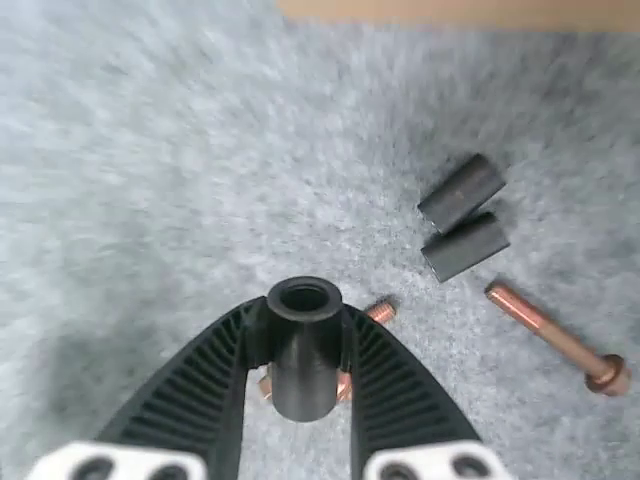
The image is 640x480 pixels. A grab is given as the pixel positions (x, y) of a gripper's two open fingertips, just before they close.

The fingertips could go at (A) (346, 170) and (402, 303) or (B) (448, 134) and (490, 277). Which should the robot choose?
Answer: B

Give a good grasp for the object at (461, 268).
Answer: [[400, 274], [518, 154]]

